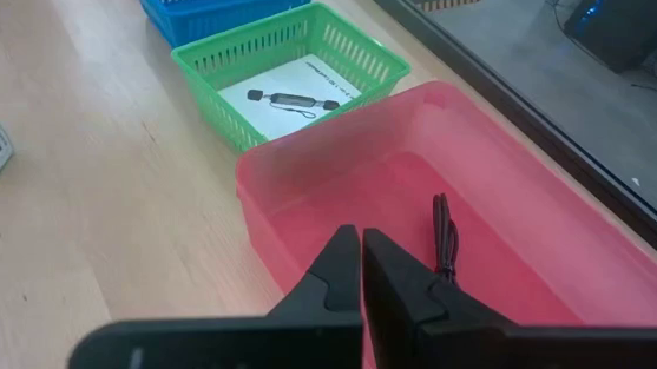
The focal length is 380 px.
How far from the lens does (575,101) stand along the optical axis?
6.416 ft

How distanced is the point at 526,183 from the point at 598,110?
2121 mm

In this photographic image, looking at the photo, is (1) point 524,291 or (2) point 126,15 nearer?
(1) point 524,291

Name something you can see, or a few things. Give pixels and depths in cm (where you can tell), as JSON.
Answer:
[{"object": "red bin", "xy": [341, 180], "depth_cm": 29.5}, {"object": "black cable", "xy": [442, 244]}]

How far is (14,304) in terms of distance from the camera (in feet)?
0.672

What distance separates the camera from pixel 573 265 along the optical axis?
0.875 ft

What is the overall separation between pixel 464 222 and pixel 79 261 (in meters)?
0.263

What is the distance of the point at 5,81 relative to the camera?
0.296 meters

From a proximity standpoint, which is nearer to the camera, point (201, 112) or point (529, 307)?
point (529, 307)

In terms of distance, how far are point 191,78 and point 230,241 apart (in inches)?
4.63

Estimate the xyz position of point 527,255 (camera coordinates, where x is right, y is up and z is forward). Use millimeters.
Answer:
(150, -53, 285)

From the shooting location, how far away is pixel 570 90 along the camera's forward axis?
79.29 inches

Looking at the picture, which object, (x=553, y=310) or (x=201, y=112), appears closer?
(x=553, y=310)

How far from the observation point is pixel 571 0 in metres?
2.360

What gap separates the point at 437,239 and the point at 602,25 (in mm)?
2618

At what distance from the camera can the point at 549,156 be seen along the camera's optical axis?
1.227 ft

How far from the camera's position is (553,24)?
244.8 cm

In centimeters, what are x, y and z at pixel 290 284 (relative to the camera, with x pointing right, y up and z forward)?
(-2.2, -5.7, 21.7)
